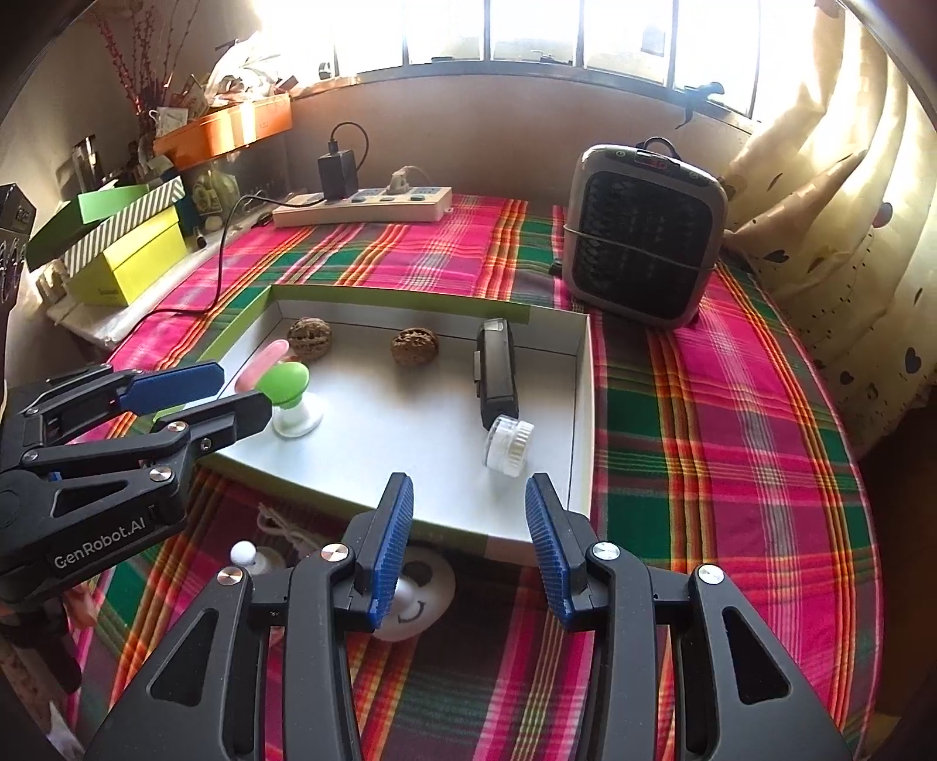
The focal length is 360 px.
Camera-frame coordinates of the grey heater (x right, y down, z forward), in centimetres?
(12.2, -11.1, 21.2)
Report the vector from the camera to the white smiley disc as three numbers in centimetres, with axes x right, y down, z forward.
(-1.9, 7.6, 12.1)
Give the position of the jar in the camera frame (x right, y down, z forward), in centimetres.
(1.9, 2.2, 16.5)
Relative to the camera, where is the power strip? Axes are x right, y down, z forward; units are centimetres.
(-12.8, -23.6, 39.7)
